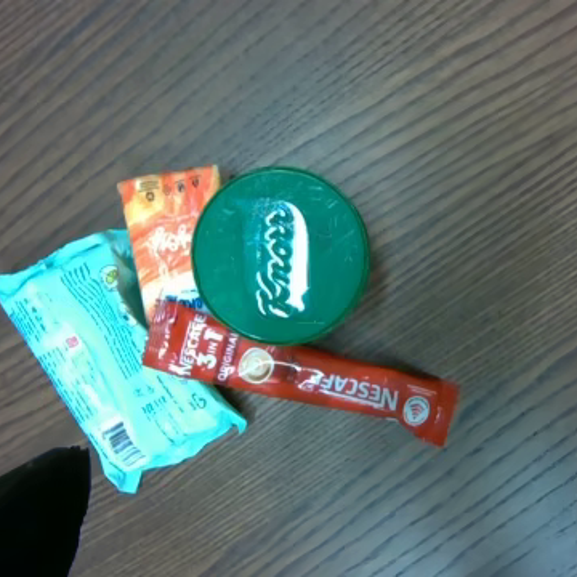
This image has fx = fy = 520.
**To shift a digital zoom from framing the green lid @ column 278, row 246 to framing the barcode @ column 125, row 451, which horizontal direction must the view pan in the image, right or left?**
left

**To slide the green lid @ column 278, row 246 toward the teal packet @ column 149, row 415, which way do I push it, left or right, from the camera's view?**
left

